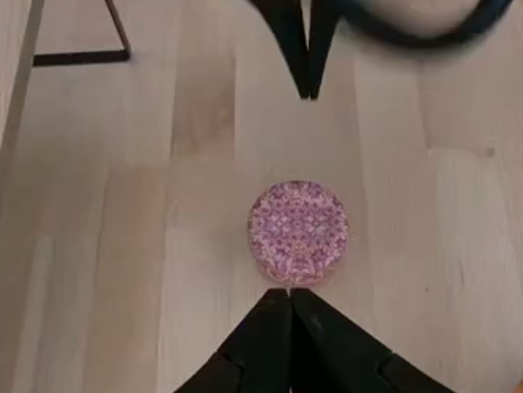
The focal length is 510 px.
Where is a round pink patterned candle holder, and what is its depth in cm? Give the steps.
Pixel: (298, 223)
Endpoints: (249, 233), (347, 233)
Apparent size = 347 - 249 = 98 px
Physical size ≈ 6.0 cm
Depth = focal length · physical size / apparent size = 510 · 6.0 / 98 = 31.2 cm
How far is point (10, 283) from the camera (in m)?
0.355
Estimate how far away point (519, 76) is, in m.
0.387
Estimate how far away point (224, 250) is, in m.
0.353
